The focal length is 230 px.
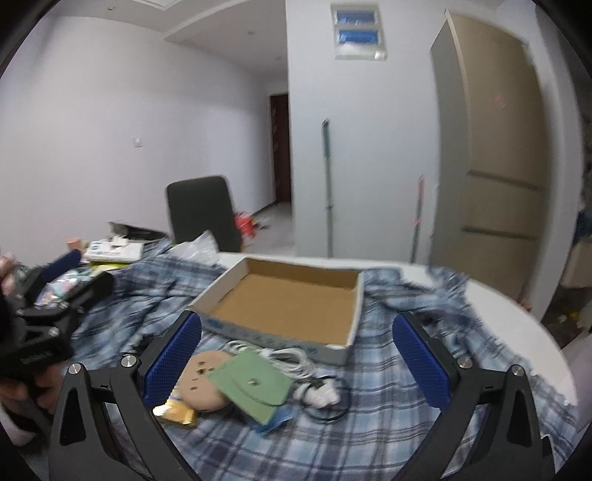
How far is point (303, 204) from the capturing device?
1495mm

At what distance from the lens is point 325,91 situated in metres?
1.168

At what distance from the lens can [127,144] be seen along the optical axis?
131.2 cm

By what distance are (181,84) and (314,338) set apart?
2.545 m

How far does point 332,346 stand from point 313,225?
1.310 metres

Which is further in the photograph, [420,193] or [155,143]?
[155,143]

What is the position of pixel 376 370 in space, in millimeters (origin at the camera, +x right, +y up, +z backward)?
(104, -158, -247)

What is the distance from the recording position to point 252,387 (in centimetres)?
18.8

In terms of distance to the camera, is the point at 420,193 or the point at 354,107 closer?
the point at 420,193

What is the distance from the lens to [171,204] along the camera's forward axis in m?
1.045

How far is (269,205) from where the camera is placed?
4.244 metres

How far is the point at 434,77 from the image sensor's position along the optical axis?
899mm

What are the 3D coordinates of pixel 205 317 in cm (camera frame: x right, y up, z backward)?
(-13.3, -10.4, -30.7)

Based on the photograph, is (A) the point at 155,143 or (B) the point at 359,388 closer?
(B) the point at 359,388

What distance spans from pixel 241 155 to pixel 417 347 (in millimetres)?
3379

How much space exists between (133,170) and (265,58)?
2.395 metres

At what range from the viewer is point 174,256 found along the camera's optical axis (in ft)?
1.486

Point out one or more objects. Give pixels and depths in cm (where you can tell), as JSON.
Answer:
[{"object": "green felt pouch", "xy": [252, 385], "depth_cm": 19.0}, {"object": "white cable", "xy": [285, 355]}, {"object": "plaid-clothed counter", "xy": [370, 426], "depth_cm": 17.4}, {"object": "shallow open box", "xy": [292, 303], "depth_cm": 38.6}]
